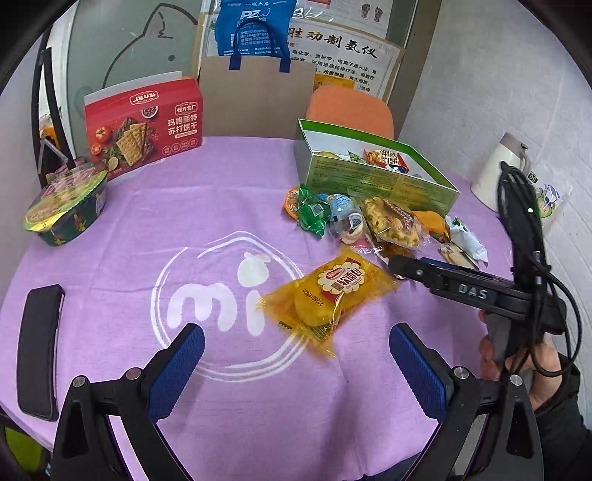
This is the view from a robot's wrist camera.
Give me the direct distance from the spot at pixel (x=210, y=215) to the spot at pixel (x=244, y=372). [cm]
18 centimetres

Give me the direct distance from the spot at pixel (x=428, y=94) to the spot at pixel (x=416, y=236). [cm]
104 centimetres

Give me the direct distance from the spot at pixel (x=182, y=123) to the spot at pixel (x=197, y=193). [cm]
19 centimetres

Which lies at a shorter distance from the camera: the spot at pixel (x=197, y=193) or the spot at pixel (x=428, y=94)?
The spot at pixel (x=197, y=193)

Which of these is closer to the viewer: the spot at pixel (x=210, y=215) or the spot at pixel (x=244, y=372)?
The spot at pixel (x=244, y=372)

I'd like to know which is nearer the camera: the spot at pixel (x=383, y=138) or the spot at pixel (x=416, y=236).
The spot at pixel (x=416, y=236)

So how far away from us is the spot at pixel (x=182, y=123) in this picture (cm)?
33 centimetres

